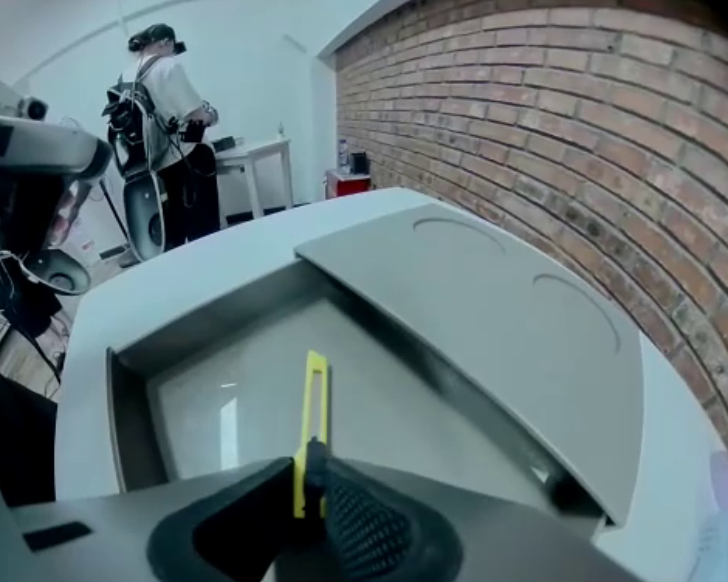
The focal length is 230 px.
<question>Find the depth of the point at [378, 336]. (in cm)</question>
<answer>The camera is 15.3 cm from the point at [378, 336].</answer>
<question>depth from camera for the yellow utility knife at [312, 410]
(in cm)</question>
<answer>That's 10.7 cm.</answer>
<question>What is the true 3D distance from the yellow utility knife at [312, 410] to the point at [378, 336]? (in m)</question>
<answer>It's about 0.066 m.</answer>
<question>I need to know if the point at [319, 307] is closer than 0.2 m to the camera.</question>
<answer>Yep.</answer>
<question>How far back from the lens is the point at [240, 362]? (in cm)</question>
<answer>Roughly 12.7 cm from the viewpoint.</answer>
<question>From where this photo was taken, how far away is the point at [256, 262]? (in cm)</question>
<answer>I'd say 22.8 cm.</answer>
